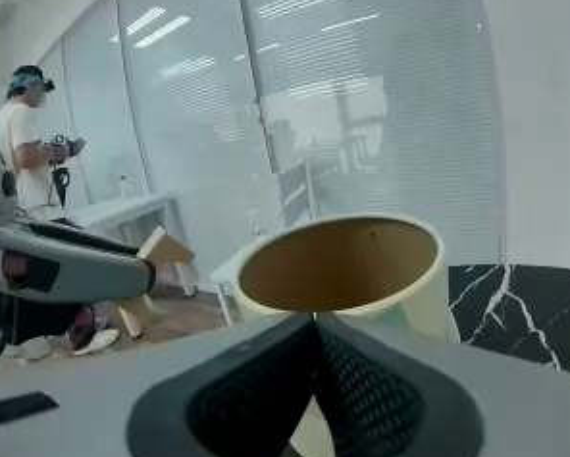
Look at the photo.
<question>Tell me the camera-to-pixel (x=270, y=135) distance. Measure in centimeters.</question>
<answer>145 centimetres</answer>
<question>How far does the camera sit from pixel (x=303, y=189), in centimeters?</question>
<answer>135 centimetres</answer>
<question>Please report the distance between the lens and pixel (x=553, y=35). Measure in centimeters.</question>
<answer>63 centimetres</answer>
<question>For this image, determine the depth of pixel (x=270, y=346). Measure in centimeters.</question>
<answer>9 centimetres</answer>
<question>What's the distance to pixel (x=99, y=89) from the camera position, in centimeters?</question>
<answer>206 centimetres</answer>
